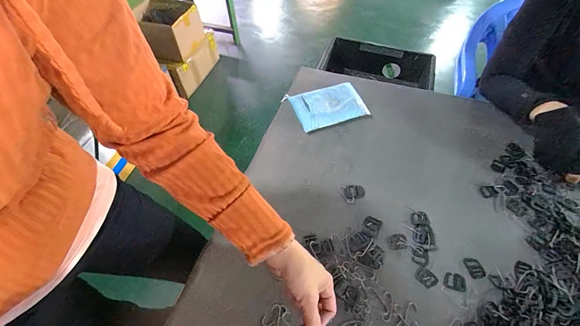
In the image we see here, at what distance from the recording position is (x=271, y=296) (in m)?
0.450

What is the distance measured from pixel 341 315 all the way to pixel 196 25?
170.4 centimetres

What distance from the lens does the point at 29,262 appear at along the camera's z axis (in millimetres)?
302

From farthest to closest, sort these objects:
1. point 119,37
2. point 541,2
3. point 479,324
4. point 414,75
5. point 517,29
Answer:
point 414,75
point 517,29
point 541,2
point 479,324
point 119,37

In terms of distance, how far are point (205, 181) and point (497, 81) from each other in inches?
35.29

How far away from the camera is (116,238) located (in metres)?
0.499

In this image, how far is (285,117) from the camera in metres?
0.706

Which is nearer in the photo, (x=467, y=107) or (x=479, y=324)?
(x=479, y=324)

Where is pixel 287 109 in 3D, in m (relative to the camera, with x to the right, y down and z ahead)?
(-0.005, -0.135, 0.707)

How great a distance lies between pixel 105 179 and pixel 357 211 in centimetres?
43.3

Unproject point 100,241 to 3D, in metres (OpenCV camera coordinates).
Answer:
(-0.326, 0.136, 0.486)

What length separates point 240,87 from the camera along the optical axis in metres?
1.803

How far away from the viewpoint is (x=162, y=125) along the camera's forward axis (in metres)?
0.290

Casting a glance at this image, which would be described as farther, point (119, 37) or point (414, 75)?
point (414, 75)

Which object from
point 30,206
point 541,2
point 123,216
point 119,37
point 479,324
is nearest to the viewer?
point 119,37

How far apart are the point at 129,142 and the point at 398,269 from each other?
44.0 centimetres

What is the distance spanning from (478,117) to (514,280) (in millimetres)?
380

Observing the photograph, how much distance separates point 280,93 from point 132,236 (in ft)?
4.483

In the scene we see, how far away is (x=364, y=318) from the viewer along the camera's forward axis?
43.4cm

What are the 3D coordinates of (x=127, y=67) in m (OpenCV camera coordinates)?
(-0.130, -0.077, 0.227)

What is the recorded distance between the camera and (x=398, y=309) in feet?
1.448

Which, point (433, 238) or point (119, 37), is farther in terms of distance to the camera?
point (433, 238)

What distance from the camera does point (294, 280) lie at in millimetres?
336
